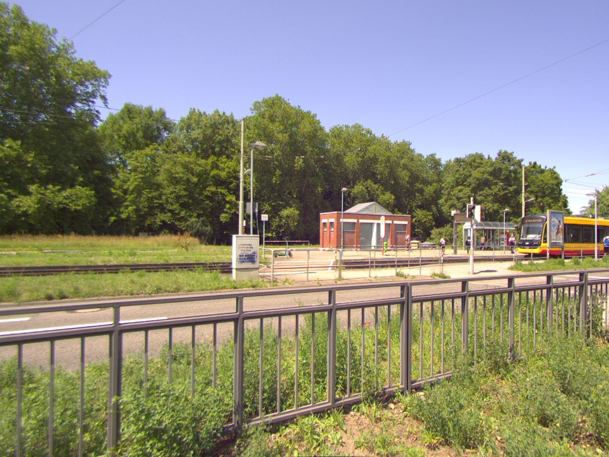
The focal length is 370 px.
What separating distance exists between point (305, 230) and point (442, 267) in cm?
4600

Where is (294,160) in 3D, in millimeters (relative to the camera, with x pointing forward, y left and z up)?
(55698, 1425, 9653)

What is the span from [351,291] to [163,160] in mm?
46836

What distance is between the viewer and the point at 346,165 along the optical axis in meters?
68.1

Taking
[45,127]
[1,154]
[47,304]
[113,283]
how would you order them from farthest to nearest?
[45,127] > [1,154] > [113,283] > [47,304]

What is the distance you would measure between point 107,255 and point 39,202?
2333 cm

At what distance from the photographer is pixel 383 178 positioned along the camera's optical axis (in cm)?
7042

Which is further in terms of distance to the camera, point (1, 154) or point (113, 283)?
point (1, 154)

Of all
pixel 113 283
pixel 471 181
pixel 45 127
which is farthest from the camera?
pixel 471 181

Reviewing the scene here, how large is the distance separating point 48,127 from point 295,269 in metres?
38.9

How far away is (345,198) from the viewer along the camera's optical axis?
77130mm

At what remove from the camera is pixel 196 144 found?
6377 cm

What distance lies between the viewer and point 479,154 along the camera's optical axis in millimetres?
63443

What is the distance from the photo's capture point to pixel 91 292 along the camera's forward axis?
30.8 feet

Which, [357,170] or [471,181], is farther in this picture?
[357,170]

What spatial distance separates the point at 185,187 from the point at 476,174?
43779 mm

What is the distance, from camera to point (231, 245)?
11.5m

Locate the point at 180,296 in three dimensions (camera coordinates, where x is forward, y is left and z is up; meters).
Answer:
(9.79, 3.13, -1.65)

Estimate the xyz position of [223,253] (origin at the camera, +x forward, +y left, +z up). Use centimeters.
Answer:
(2200, 466, -136)

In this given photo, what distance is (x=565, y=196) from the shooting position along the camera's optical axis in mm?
69432

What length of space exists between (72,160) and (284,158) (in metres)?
27.0

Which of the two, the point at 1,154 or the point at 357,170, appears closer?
the point at 1,154

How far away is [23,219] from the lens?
35.8 m
